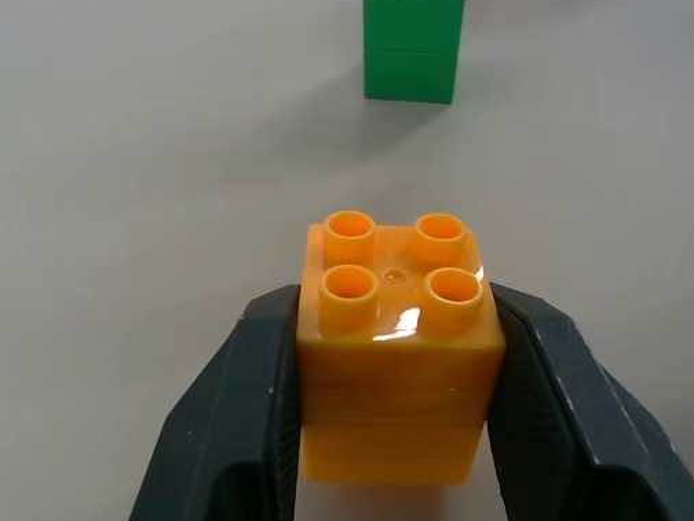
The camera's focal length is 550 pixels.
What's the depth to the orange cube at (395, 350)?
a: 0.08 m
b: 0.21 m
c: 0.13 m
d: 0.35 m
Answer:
a
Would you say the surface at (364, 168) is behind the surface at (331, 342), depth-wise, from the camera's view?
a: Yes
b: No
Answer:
a
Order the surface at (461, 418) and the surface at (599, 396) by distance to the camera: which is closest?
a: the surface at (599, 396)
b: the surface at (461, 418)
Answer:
a
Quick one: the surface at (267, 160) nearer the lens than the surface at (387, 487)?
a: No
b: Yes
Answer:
a
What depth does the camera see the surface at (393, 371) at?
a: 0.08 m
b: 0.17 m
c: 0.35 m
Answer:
a
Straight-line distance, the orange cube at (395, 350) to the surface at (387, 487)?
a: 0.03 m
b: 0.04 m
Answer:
a
